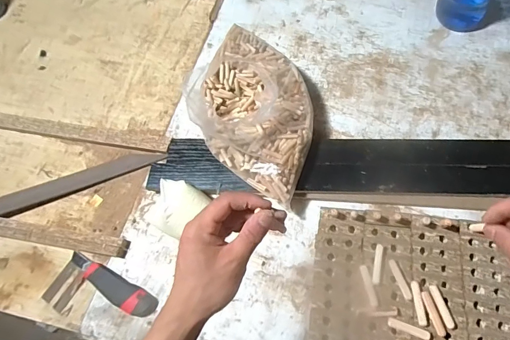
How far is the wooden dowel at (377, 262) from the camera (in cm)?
36.4
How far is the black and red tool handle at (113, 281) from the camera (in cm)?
61.0
